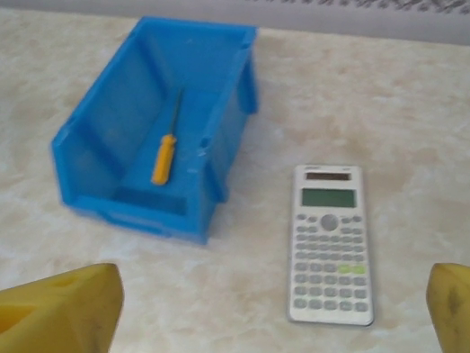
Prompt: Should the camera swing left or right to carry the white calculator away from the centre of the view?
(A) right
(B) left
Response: (B) left

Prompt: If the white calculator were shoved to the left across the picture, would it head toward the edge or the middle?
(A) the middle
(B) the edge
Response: (A) the middle

